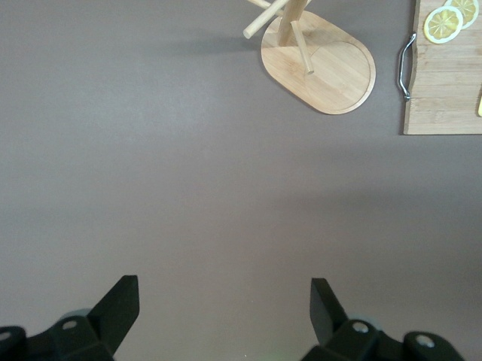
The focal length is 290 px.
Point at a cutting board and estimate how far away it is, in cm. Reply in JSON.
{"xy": [446, 80], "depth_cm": 51.7}
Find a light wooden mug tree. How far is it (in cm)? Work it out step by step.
Location: (343, 62)
Endpoints: (279, 83), (330, 22)
Size in pixels = √((330 − 279)² + (83 − 22)²) = 80 px
Physical size ≈ 13.6 cm
Depth = focal length × physical size / size in pixels = 290 × 13.6 / 80 = 49.3 cm
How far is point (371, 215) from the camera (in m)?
0.585
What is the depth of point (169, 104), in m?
0.554
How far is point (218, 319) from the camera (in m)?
0.641
